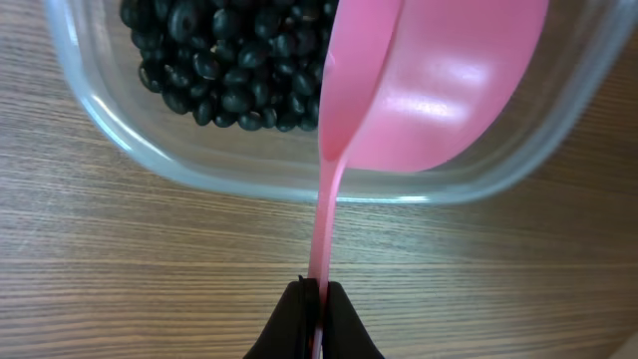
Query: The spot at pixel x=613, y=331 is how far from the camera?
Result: 39 centimetres.
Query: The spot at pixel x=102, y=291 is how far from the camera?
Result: 20 centimetres.
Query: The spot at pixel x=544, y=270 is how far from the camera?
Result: 30 centimetres.
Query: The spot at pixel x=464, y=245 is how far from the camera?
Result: 25 centimetres.
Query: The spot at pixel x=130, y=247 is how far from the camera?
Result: 19 centimetres.
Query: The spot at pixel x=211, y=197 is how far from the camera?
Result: 19 centimetres.
